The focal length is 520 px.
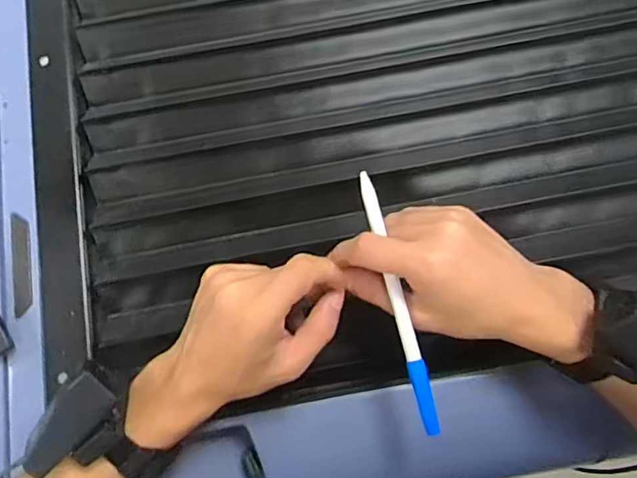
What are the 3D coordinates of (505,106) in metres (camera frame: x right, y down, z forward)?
(0.164, -0.116, 0.461)

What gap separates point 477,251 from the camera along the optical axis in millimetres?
322

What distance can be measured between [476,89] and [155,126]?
28.9 centimetres

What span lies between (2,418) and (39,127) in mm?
240

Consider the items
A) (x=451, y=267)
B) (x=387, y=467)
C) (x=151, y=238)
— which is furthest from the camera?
(x=151, y=238)

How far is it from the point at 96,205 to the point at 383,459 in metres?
0.31

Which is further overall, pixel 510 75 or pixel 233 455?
pixel 510 75

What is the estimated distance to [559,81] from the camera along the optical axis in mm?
458

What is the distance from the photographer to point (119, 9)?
0.48 m

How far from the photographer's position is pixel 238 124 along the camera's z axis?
474 millimetres

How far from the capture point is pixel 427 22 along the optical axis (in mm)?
484

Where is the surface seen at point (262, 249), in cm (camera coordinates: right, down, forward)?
(-4.5, 0.8, 41.9)

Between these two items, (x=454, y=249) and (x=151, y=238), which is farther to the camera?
(x=151, y=238)

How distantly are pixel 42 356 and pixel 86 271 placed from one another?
0.07 m

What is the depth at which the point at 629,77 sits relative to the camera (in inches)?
17.38

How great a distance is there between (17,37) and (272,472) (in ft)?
1.43

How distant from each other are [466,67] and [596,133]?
12.4 cm

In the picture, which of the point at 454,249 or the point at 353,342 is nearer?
the point at 454,249

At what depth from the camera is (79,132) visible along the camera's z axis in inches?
17.70

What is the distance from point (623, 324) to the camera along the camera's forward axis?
0.30m

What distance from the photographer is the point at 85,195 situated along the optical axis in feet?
1.43

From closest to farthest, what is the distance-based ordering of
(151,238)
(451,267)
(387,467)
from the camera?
(451,267) < (387,467) < (151,238)

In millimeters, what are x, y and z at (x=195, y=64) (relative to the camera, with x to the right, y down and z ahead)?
(-114, -162, 481)
